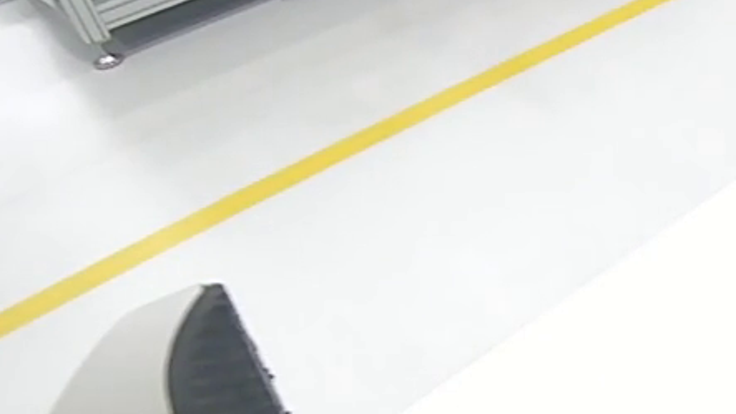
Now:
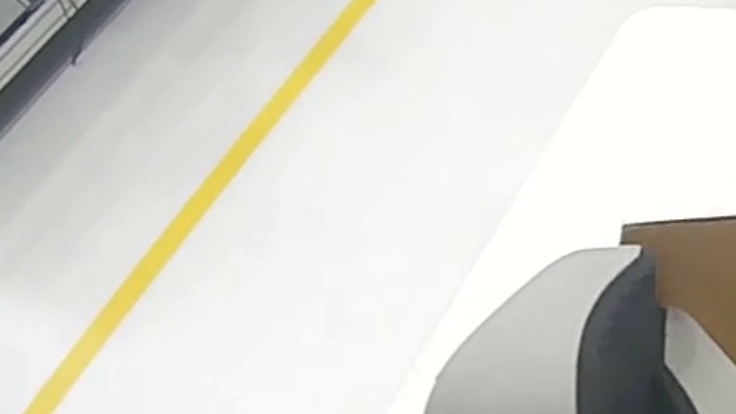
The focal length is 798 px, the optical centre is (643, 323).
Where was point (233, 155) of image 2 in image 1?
[385, 124]
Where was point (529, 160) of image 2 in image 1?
[644, 232]
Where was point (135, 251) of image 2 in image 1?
[263, 167]
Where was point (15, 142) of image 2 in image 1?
[202, 37]
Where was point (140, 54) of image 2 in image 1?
[342, 12]
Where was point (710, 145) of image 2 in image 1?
out of view
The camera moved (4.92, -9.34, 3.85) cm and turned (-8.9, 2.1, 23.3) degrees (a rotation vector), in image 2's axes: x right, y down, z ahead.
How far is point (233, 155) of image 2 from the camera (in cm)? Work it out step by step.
In image 1: (385, 124)
Lens distortion: too large to triangulate
Depth ≈ 203.0 cm
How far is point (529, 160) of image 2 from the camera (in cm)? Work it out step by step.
In image 1: (644, 232)
Lens distortion: small
With the camera's turn undone = (644, 232) rotated by (8.9, -2.1, -23.3) degrees = (552, 120)
Disparity in y = 120 − 160 = -40 px
Pixels from centre = 120 − 323 = -203 px
Depth = (focal length × move down − pixels from centre × move ahead) / disparity = (798 × (-9.34) − (-203) × 3.85) / (-40) = (-7453.32 − (-781.55)) / (-40) = -6671.77 / (-40) = 166.8 cm
